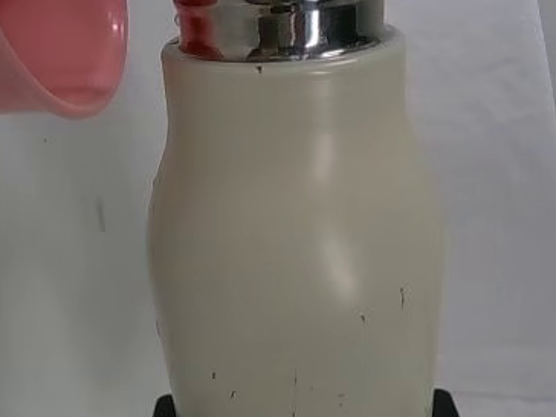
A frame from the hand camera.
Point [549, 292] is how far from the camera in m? 0.48
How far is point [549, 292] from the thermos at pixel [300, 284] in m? 0.43
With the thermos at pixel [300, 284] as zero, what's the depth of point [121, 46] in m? 0.02
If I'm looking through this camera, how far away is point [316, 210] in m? 0.12
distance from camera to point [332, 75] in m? 0.11
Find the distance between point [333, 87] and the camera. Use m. 0.11
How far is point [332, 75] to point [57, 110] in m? 0.05
